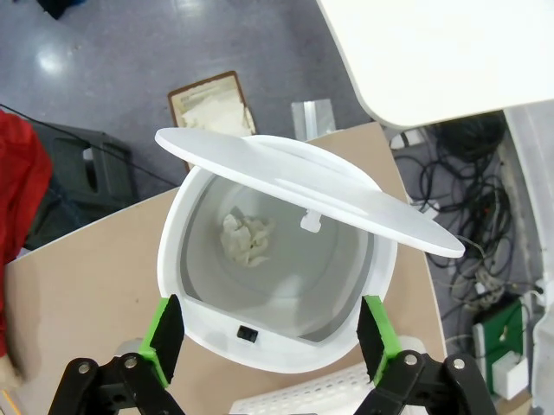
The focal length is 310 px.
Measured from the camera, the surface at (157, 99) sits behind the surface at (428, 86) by 86.3 centimeters.
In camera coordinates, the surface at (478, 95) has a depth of 30.6 centimeters.
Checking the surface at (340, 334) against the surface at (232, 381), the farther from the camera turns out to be the surface at (232, 381).
